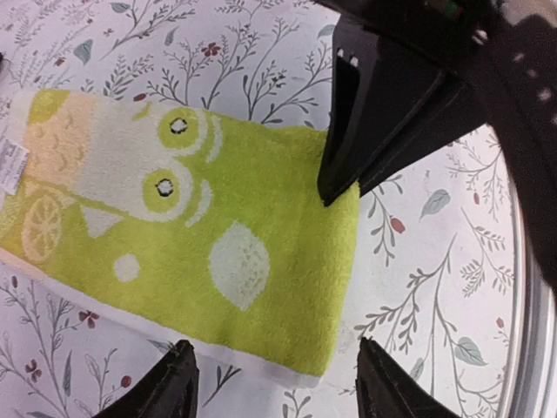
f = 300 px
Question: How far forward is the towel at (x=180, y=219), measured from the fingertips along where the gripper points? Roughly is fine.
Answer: 0.06 metres

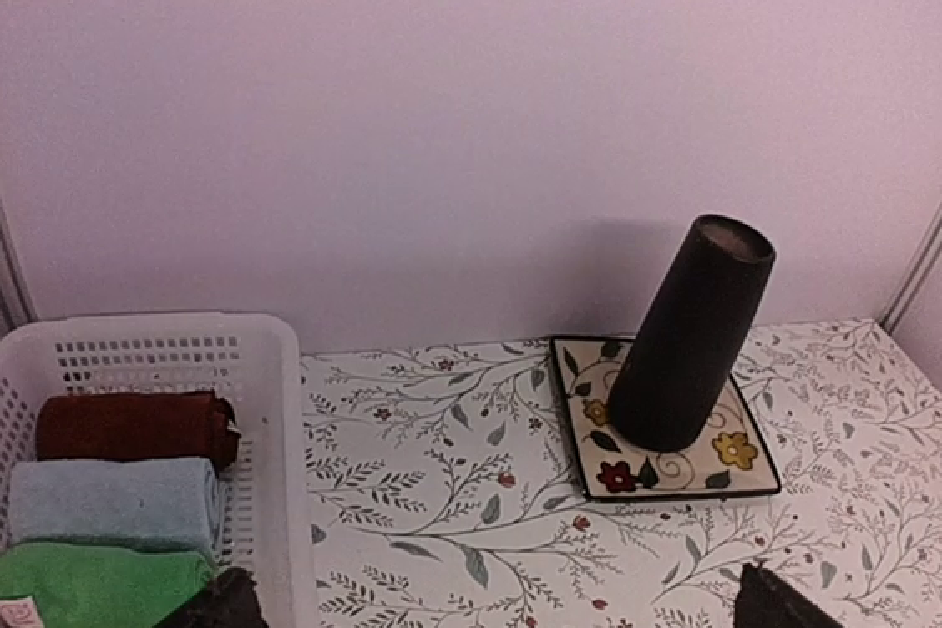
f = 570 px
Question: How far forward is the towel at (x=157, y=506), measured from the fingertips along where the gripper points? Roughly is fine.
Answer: 0.17 metres

